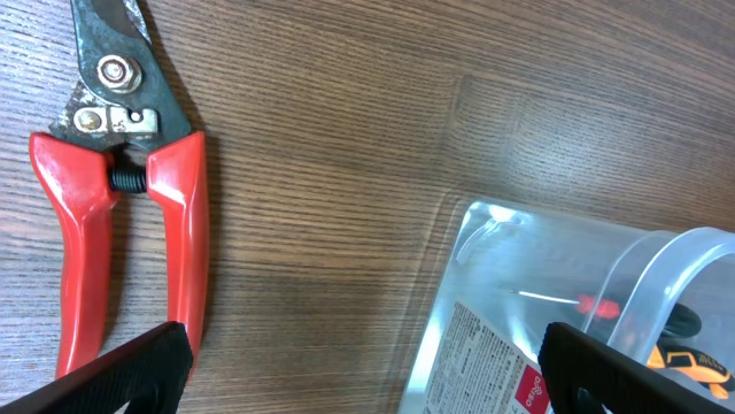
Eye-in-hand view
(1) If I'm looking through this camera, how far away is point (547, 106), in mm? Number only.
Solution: 180
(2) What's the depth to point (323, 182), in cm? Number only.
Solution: 15.6
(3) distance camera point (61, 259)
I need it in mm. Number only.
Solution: 133
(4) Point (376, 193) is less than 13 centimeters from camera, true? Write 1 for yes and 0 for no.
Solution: 0
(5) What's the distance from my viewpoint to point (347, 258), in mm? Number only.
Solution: 167
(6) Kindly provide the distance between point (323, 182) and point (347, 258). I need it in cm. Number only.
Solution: 3.6
